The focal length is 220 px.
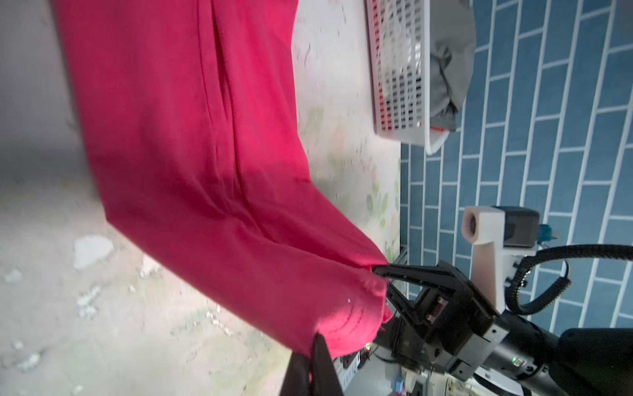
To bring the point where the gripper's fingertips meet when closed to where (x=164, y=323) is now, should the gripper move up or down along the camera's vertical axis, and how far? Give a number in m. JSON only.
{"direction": "down", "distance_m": 0.031}

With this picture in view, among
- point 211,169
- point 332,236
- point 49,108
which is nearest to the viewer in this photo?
point 49,108

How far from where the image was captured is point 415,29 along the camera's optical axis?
340 millimetres

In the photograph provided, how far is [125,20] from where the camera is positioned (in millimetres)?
140

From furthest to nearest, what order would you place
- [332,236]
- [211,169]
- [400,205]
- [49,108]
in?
1. [400,205]
2. [332,236]
3. [211,169]
4. [49,108]

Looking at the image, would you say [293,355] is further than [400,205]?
No

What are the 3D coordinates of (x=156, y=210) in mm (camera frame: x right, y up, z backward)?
(-107, 3, -155)

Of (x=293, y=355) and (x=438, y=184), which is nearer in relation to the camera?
(x=293, y=355)

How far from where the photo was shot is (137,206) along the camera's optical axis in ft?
0.49

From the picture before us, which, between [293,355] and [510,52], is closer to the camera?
[293,355]

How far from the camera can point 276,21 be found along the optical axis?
226 mm

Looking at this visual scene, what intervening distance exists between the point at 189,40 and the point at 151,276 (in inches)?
6.72

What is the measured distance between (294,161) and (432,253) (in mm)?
607

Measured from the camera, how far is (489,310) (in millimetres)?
192

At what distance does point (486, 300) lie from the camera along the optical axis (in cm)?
20.0

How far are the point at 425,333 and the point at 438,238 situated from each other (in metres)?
0.53

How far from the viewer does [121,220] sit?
5.73 inches

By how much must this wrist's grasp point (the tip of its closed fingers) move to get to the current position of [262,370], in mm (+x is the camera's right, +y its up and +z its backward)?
(-55, -126, -176)

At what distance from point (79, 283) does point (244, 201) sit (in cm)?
12.3

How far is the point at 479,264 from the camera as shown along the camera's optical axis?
0.21 m

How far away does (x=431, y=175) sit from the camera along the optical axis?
2.100ft

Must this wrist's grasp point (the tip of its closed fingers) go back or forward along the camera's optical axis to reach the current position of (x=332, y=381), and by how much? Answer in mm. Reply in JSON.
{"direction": "back", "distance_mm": 27}

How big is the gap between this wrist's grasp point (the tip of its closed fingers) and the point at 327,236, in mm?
136

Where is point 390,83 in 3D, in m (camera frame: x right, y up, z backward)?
(0.147, 0.220, -0.397)

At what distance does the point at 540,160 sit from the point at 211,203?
687 millimetres

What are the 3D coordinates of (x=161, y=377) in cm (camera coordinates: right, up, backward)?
(-12.2, -12.4, -18.2)

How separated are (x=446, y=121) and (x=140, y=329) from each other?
0.58m
